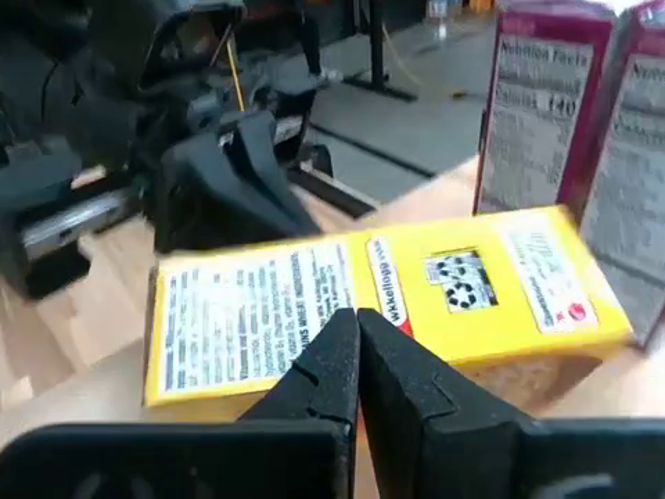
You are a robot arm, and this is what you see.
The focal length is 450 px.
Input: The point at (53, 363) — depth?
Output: approximately 0.4 metres
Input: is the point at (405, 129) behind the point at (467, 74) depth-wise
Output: no
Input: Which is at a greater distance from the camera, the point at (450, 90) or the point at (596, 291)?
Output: the point at (450, 90)
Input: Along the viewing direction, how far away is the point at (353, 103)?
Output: approximately 3.2 metres
